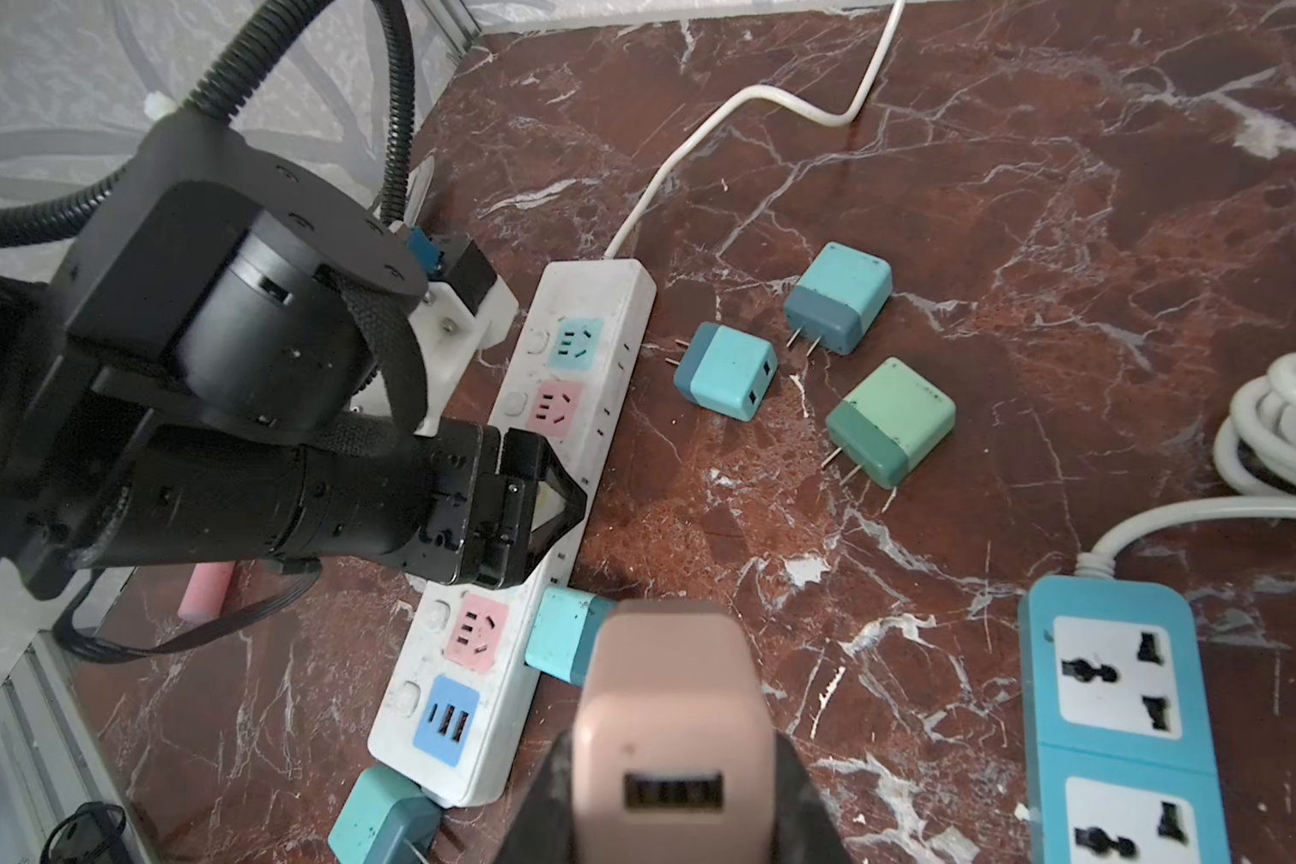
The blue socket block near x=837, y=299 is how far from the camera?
30.9 cm
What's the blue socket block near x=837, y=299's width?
4.5 cm
